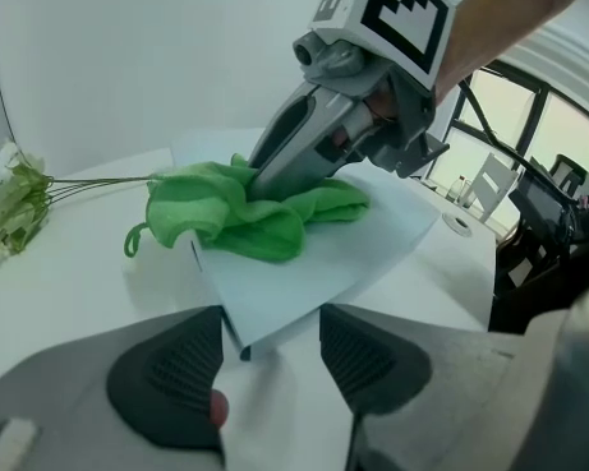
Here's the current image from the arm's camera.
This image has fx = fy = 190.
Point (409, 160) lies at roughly 14.5 cm from the camera.
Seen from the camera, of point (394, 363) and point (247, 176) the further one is point (247, 176).
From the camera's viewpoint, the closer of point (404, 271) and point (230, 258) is point (230, 258).
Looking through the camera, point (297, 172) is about 12.2 cm away.
